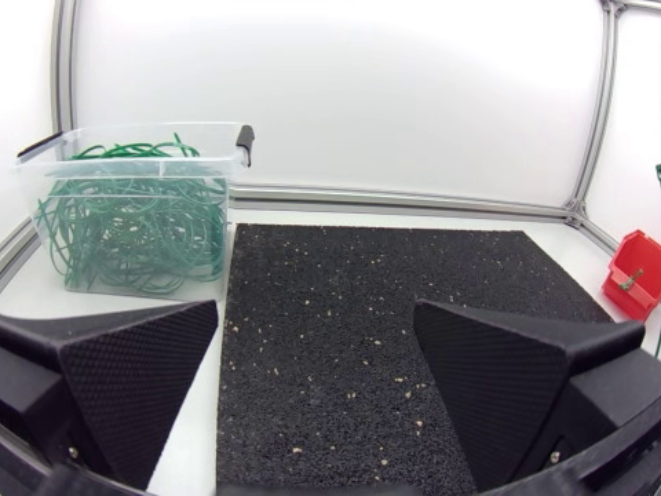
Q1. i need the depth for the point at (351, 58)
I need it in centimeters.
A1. 49.2 cm

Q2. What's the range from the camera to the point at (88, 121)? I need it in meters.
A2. 0.438 m

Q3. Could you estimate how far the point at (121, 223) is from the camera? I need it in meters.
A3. 0.259 m

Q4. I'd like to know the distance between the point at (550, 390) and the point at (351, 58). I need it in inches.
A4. 22.9 in

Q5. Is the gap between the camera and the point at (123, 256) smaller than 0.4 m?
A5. Yes

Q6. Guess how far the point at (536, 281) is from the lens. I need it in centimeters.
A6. 44.7 cm

